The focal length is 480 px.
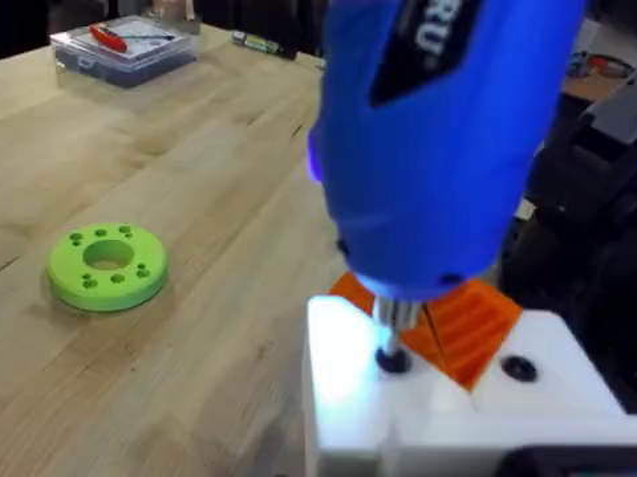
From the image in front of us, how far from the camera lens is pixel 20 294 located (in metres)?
0.345

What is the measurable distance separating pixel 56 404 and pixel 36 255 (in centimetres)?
14.7

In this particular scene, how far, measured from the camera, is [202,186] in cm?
51.1

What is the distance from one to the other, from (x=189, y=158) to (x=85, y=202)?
138 millimetres

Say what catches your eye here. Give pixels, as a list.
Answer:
- white holder (422, 396)

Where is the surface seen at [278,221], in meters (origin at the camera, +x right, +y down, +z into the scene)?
(-0.041, -0.017, 0.490)

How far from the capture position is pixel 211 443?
0.954 ft

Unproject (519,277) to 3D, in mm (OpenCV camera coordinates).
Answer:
(182, 36, 453)

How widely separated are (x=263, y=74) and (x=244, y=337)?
1.897 ft

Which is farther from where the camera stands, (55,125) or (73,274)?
(55,125)

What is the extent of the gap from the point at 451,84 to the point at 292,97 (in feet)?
2.317

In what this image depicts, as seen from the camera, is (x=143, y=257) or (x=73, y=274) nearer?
(x=73, y=274)

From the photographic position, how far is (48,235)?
40.1 cm

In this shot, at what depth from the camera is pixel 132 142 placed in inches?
21.78

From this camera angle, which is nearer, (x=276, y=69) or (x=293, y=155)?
(x=293, y=155)

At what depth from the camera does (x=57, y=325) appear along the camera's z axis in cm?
33.1

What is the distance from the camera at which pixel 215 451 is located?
28.7cm

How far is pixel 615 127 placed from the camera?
1.310ft
